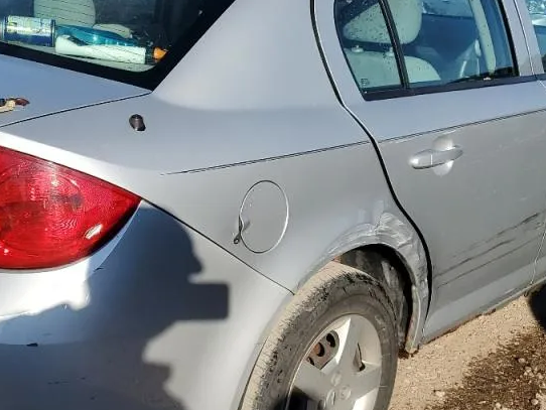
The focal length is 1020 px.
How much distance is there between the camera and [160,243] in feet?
7.20

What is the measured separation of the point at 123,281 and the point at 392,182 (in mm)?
960

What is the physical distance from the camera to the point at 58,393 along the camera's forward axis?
215cm

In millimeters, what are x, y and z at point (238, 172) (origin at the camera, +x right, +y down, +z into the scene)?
(-81, -75, 2348)

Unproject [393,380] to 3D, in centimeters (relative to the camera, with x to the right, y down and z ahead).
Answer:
(36, 53, 311)

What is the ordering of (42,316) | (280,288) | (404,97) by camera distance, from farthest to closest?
(404,97), (280,288), (42,316)

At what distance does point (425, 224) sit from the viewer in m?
3.01

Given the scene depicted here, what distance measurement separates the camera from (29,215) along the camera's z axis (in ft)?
6.95

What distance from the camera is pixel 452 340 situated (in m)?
4.33

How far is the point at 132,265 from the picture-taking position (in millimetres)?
2158

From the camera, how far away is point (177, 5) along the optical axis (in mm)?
2696

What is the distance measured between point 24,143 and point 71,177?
0.12m

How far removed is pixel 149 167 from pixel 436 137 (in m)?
1.09

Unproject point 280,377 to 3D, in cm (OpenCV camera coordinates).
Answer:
(2, 43, 256)

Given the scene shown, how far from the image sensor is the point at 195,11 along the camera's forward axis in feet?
8.66

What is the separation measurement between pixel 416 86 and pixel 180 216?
3.67ft

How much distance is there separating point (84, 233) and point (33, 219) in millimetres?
111

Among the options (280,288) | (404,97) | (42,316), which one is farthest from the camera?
(404,97)

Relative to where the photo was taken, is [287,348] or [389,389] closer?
[287,348]

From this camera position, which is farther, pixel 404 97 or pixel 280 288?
pixel 404 97

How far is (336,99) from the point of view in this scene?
107 inches

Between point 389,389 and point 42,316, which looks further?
point 389,389

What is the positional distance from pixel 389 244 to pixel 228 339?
65 centimetres
